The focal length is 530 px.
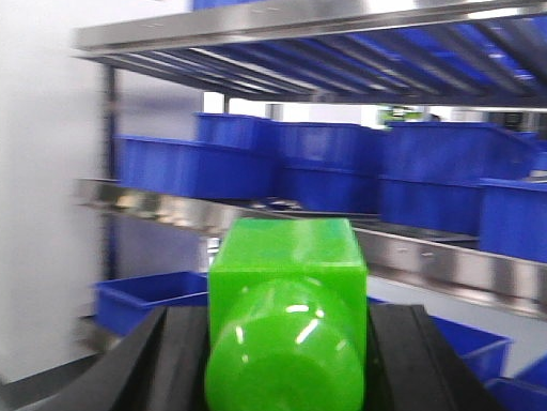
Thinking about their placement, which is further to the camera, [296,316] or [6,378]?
[6,378]

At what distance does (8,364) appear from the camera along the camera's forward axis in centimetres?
203.1

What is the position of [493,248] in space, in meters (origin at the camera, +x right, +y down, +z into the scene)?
(0.456, 0.090, 1.098)

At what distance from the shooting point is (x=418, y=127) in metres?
1.643

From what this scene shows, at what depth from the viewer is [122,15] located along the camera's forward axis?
2.078m

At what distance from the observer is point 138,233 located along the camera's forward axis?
7.494ft

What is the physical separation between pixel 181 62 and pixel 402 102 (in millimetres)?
848

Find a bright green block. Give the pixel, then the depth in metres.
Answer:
(286, 331), 0.090 metres

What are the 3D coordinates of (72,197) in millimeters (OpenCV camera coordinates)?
(-783, -32, 2062)

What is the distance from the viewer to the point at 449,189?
1525 mm

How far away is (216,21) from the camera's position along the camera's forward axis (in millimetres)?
1392

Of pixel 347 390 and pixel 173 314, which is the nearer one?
pixel 347 390

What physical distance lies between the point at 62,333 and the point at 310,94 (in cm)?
141.7

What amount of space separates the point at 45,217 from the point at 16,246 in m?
0.142

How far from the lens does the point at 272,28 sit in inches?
50.74

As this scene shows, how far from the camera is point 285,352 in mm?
88

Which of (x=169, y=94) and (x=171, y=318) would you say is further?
(x=169, y=94)

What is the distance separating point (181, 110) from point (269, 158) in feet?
2.156
